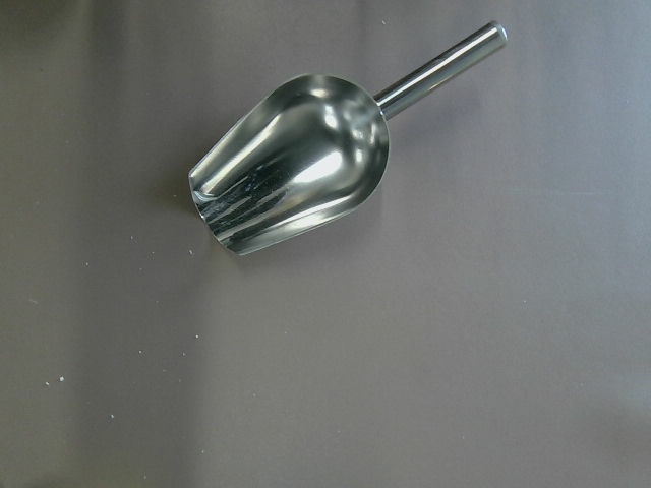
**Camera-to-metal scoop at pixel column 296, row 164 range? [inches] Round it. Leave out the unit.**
13

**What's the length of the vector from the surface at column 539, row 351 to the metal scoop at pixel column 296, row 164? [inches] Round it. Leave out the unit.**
9

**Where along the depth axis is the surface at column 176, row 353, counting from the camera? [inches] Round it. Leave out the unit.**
14

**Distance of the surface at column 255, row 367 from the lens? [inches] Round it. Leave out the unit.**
14

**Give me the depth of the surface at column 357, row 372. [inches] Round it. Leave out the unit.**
14

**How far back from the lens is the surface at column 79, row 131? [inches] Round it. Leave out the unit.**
14

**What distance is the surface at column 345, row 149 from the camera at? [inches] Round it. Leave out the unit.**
13

